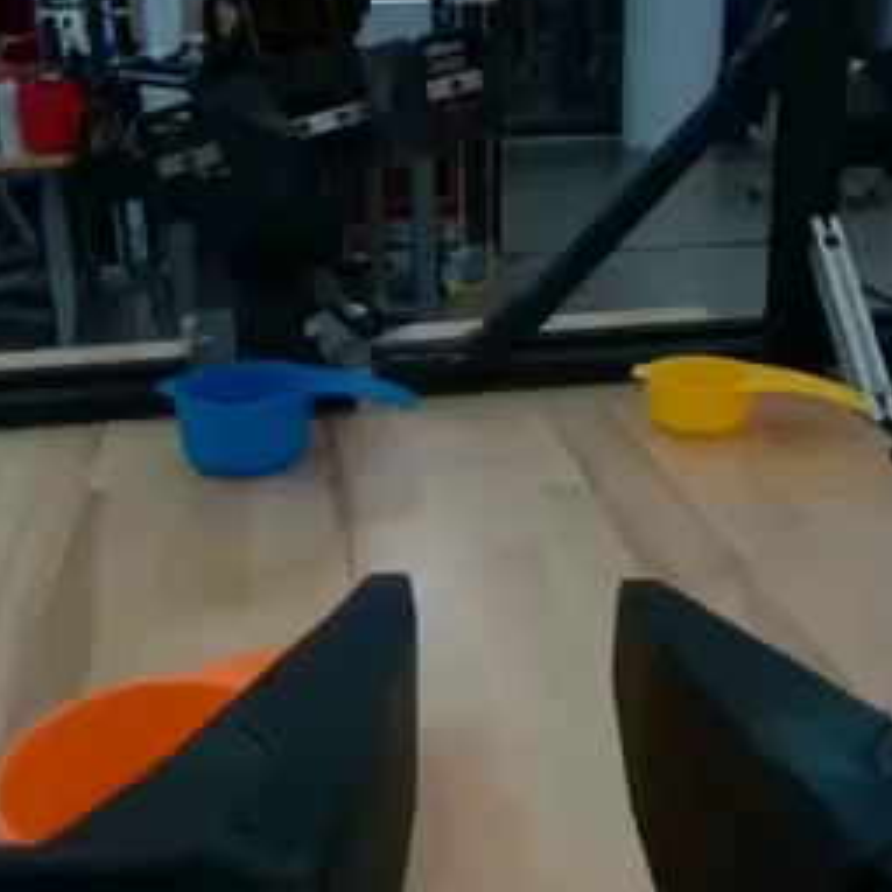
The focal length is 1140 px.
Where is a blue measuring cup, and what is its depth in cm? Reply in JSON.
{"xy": [243, 400], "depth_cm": 66.6}
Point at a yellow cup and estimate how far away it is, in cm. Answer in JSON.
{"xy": [701, 386], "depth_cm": 71.4}
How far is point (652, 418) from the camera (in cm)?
70.8
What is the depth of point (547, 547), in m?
0.552
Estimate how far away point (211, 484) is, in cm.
64.0
